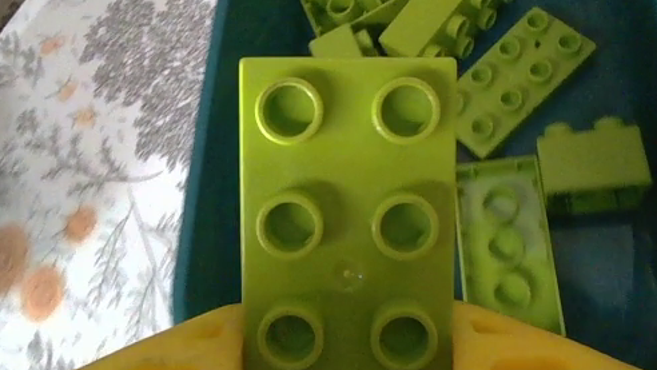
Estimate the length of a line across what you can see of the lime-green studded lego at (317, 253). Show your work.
Actual size ≈ 3.1 cm
Opposite edges: (241, 253), (454, 253)
Size in pixels = 454 − 241 = 213 px
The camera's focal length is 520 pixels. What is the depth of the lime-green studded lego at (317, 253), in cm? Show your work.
Distance = focal length × actual size ÷ size in pixels = 520 × 3.1 ÷ 213 = 7.6 cm
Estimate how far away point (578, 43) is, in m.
0.201
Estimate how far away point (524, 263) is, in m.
0.180
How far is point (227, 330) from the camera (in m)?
0.079
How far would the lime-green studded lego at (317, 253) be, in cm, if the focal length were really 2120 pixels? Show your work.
Distance = focal length × actual size ÷ size in pixels = 2120 × 3.1 ÷ 213 = 30.9 cm
